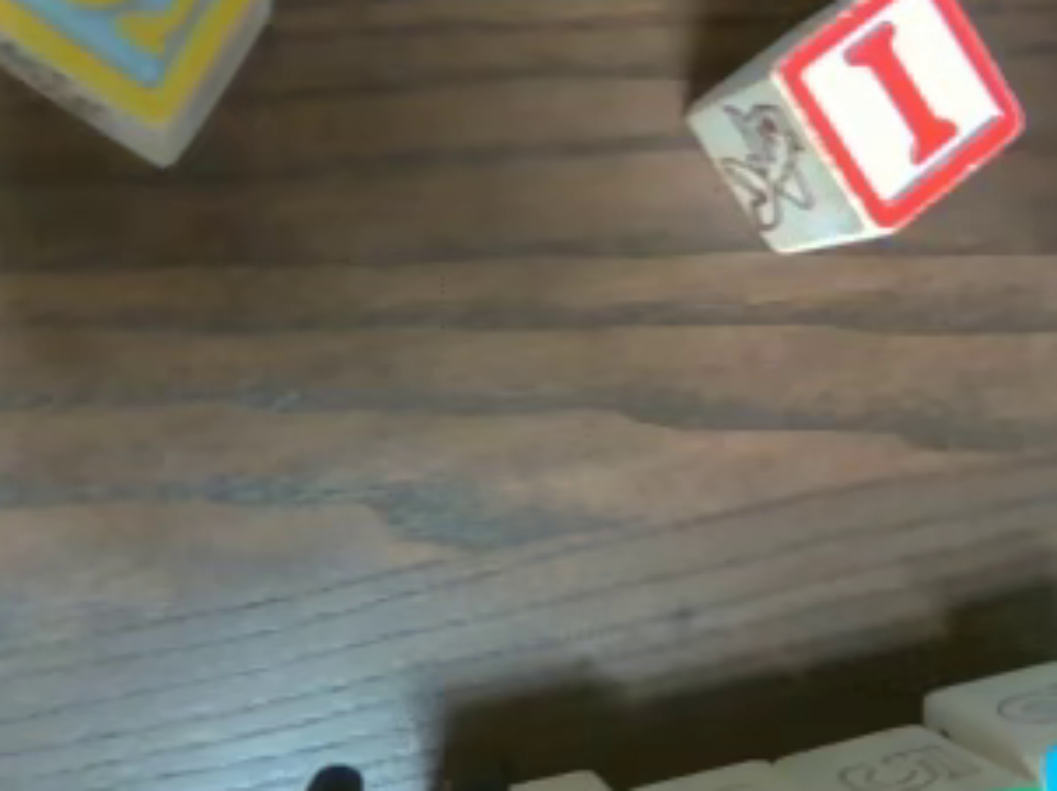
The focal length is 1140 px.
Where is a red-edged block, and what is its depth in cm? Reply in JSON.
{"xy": [897, 92], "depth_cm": 16.1}
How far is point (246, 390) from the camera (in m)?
0.177
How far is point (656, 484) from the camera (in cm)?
19.0
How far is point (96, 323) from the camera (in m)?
0.173
